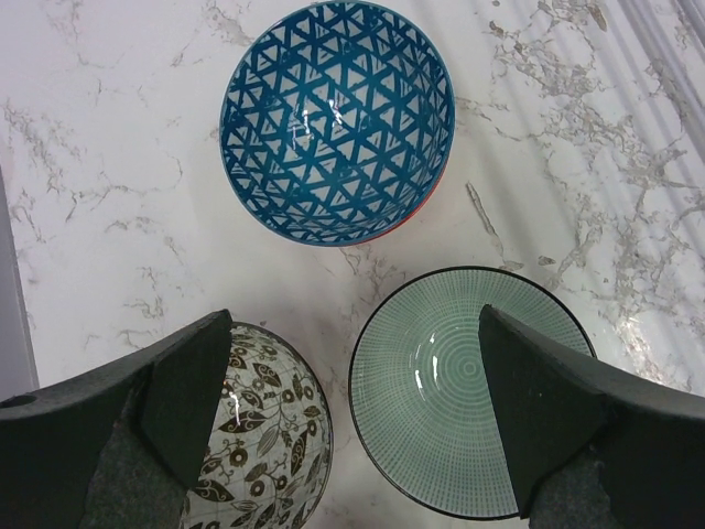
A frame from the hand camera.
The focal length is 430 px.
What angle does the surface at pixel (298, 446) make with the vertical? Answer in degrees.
63
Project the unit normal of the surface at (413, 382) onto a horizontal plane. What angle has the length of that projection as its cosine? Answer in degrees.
47
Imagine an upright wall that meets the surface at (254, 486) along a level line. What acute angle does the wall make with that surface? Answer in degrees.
49
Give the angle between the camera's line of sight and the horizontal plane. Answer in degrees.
74
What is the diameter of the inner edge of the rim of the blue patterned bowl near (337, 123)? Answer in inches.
4
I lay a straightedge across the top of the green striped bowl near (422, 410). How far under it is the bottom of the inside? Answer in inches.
2
